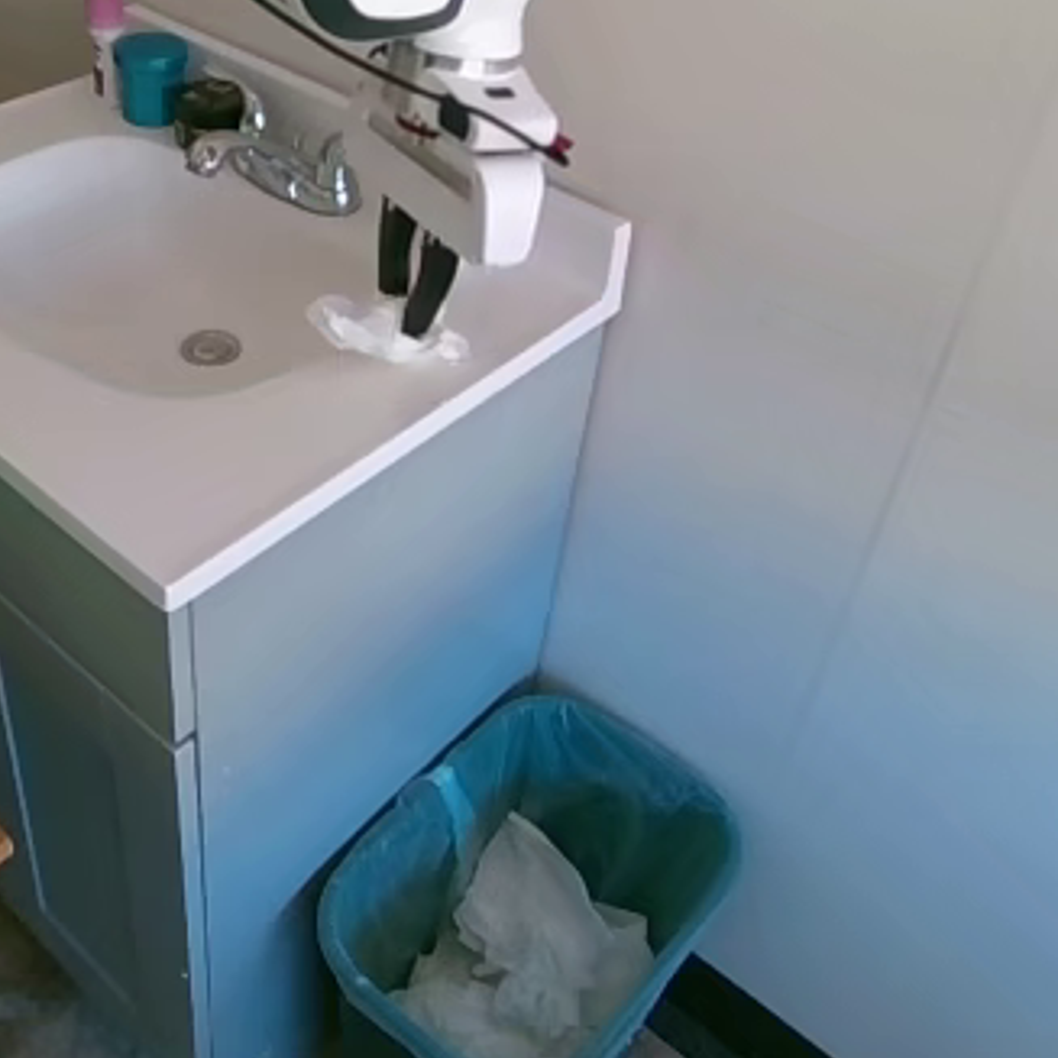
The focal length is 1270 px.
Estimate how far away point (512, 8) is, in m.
0.799
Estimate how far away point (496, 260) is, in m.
0.816
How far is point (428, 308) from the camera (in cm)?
90.5
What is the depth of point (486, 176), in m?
0.789
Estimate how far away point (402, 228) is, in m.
0.921
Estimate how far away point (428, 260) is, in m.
0.882
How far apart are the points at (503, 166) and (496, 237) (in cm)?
4.5
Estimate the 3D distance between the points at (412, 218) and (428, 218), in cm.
5.9
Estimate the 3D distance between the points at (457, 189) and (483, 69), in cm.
7.8
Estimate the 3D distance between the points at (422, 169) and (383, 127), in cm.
6.2
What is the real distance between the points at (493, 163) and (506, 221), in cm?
3.8
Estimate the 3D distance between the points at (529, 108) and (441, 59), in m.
0.063
